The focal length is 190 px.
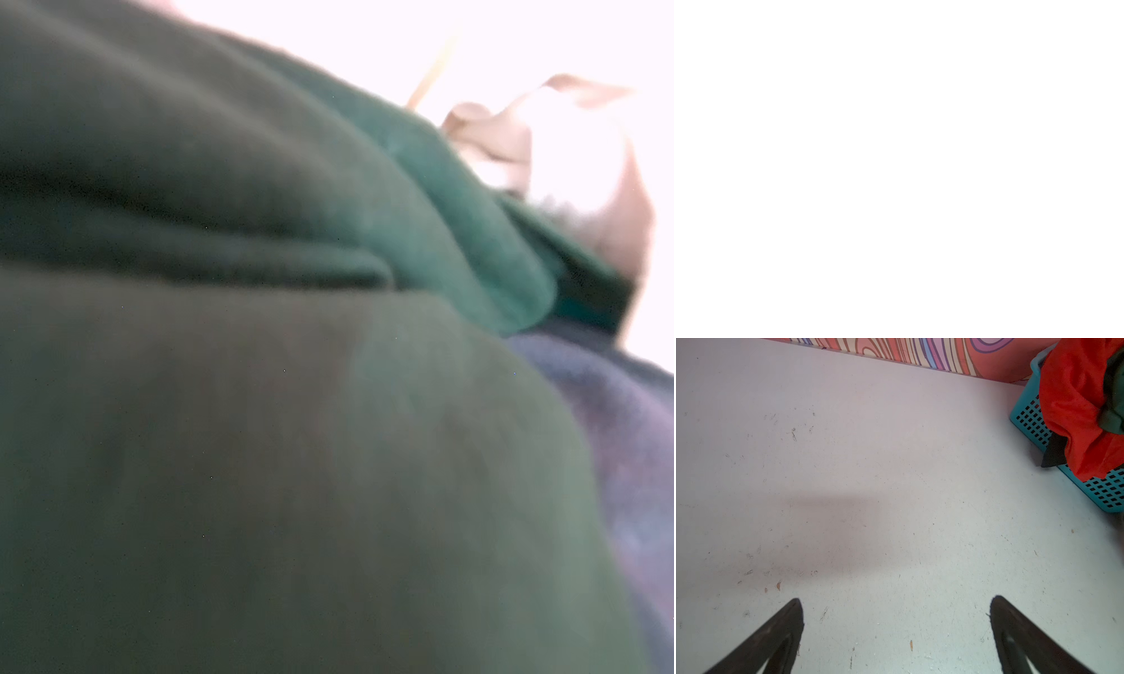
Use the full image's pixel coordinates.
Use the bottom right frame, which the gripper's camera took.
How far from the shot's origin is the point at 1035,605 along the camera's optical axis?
0.283 meters

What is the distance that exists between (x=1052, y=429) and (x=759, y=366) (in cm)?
52.3

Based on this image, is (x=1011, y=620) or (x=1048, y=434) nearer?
(x=1011, y=620)

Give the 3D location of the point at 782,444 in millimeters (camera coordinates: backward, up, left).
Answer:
(-268, 84, 173)

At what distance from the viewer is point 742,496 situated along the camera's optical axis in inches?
9.00

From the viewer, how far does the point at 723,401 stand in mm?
268

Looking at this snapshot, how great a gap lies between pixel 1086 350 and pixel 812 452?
0.454m

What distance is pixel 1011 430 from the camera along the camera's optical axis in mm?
431

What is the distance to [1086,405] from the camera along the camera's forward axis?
1.001 ft

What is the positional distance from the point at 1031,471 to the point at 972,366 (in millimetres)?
302

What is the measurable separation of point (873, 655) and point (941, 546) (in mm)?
151

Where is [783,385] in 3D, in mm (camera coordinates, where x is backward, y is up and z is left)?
(-308, 191, 198)

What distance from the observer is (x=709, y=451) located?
9.34 inches

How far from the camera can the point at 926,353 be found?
17.58 inches

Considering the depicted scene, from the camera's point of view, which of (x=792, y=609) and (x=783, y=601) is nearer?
(x=792, y=609)

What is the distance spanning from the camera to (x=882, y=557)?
249 millimetres

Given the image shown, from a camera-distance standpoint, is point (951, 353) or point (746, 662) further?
point (951, 353)

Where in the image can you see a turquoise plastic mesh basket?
(1031,417)
